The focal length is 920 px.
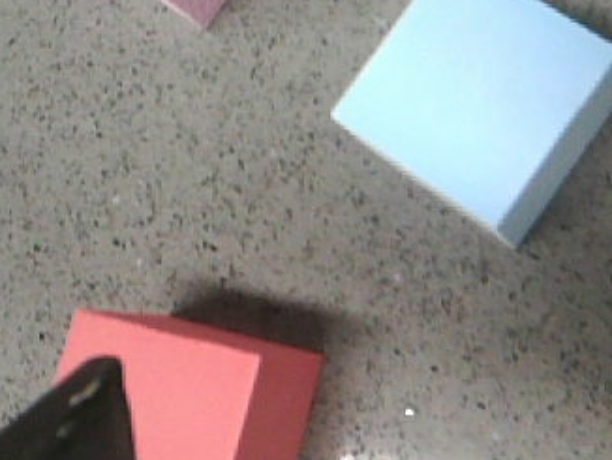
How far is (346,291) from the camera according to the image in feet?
1.052

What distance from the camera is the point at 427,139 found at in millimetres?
255

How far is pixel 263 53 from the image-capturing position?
0.342 metres

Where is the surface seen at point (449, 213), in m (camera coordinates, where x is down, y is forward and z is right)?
(-0.006, 0.313, 0.049)

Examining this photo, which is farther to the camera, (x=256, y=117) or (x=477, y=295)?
(x=256, y=117)

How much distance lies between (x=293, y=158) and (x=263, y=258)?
37 millimetres

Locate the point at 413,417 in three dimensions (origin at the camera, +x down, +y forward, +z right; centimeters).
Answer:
(6.2, 30.8, 3.6)

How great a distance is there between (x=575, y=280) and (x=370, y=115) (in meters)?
0.093

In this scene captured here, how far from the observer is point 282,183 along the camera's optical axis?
1.093 ft

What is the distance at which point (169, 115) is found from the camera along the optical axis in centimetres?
35.0

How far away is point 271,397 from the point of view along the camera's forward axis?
10.96 inches

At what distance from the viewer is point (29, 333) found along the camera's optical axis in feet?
1.168

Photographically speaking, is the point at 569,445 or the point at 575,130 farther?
the point at 569,445

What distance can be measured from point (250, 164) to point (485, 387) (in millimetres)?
114

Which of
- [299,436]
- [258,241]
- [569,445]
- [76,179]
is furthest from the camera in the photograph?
[76,179]

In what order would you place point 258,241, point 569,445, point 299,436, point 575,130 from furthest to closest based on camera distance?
point 258,241 > point 299,436 > point 569,445 > point 575,130

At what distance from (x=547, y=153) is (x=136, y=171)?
0.167 metres

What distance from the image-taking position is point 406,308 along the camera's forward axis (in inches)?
12.34

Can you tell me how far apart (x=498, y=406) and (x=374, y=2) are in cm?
14.8

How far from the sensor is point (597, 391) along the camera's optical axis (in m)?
0.292

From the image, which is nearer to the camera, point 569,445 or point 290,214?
point 569,445

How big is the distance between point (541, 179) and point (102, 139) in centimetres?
17.5

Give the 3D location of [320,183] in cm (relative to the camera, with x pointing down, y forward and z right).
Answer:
(-1.7, 32.9, 0.5)
